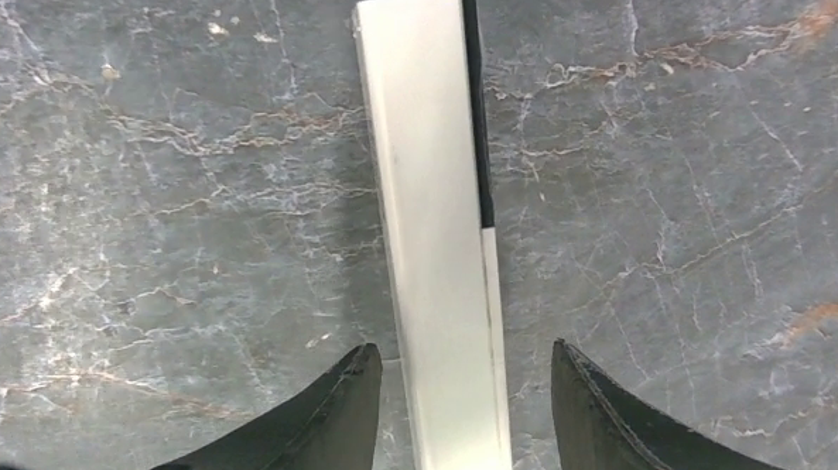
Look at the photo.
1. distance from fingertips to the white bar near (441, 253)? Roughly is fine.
Approximately 1 inch.
